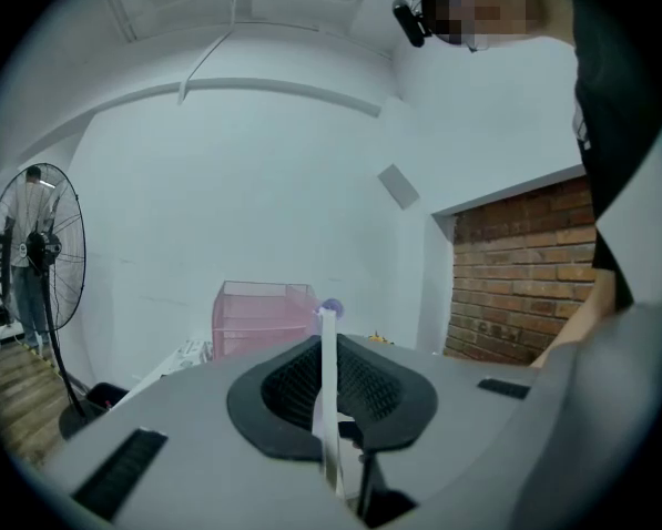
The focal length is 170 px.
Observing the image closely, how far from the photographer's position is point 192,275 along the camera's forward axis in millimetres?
577

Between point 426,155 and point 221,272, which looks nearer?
point 221,272

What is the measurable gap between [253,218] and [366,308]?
2.160 feet

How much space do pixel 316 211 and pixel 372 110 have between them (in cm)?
80.8

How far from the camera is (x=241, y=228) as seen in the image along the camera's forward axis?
63.9 centimetres

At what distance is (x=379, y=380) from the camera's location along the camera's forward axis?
0.222 feet

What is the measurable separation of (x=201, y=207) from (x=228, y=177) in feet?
0.593

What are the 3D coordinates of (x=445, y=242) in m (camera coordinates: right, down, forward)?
(0.576, -0.111, 0.747)

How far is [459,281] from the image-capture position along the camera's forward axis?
69.9cm

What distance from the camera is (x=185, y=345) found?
43.4 cm

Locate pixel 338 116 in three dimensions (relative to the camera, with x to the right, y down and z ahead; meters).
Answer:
(0.050, -0.861, 0.774)

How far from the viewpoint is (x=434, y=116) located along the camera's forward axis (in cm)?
62.8

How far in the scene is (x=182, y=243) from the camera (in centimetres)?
56.5

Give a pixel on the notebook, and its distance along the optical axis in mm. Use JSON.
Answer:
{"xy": [326, 355], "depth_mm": 99}

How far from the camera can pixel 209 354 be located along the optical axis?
1.489ft

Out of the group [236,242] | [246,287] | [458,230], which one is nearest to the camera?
[246,287]

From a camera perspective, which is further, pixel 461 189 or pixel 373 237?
pixel 373 237

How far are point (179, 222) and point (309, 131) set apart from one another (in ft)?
2.545
